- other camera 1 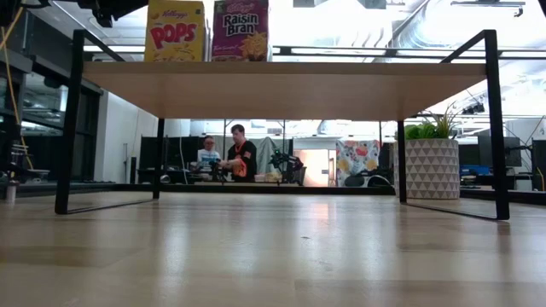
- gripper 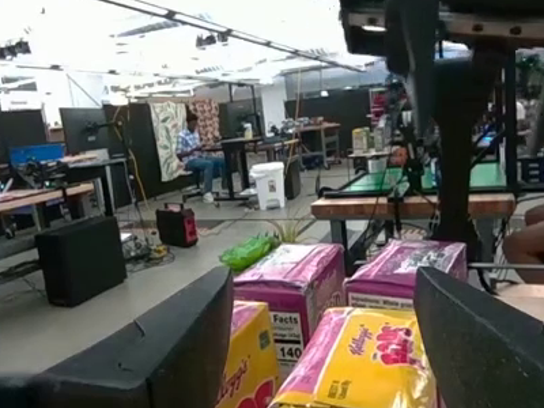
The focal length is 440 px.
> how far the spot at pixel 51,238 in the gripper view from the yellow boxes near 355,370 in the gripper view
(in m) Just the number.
3.82
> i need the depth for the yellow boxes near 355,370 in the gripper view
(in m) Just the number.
0.13
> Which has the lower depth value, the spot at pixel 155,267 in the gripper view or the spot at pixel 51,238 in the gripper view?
spot at pixel 51,238 in the gripper view
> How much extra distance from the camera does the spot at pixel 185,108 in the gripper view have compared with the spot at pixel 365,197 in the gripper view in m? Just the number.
3.90
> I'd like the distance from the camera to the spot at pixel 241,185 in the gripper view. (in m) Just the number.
6.05
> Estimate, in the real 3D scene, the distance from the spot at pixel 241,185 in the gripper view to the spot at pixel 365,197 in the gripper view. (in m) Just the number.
4.31
